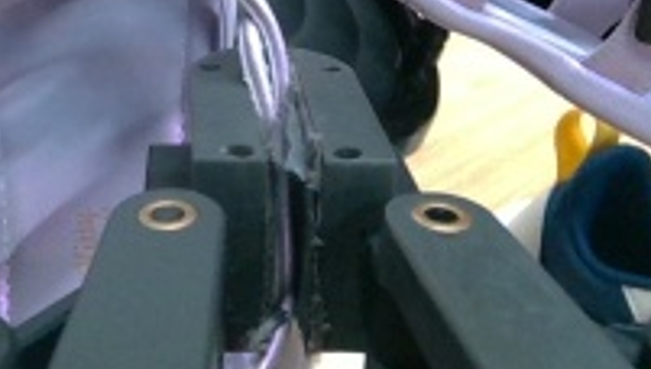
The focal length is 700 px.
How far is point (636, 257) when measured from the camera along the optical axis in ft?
1.060

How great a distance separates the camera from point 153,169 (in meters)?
0.094

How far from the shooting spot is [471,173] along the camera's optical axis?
451 mm

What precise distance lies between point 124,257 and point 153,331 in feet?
0.039

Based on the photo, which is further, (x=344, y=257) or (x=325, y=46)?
(x=325, y=46)

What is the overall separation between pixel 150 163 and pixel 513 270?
0.159ft

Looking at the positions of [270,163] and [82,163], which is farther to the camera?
[82,163]

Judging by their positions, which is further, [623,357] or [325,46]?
[325,46]

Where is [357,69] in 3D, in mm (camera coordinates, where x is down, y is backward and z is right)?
(-51, -312, 13)

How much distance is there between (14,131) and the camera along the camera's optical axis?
12.6cm

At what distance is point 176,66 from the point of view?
5.35 inches

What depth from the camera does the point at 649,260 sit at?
324mm

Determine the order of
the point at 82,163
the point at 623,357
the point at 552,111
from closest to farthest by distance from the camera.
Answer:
1. the point at 623,357
2. the point at 82,163
3. the point at 552,111

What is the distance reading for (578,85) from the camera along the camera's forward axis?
0.740 ft

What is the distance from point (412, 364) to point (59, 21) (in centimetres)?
9.2

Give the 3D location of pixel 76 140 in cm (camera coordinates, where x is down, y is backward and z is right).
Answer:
(-0.8, -12.8, -4.7)

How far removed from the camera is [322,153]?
8.8 cm

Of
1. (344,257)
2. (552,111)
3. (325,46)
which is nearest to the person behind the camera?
(344,257)

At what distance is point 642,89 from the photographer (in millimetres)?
226

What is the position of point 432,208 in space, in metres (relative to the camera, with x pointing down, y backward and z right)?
(0.003, -0.083, 0.012)

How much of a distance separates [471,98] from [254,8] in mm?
399
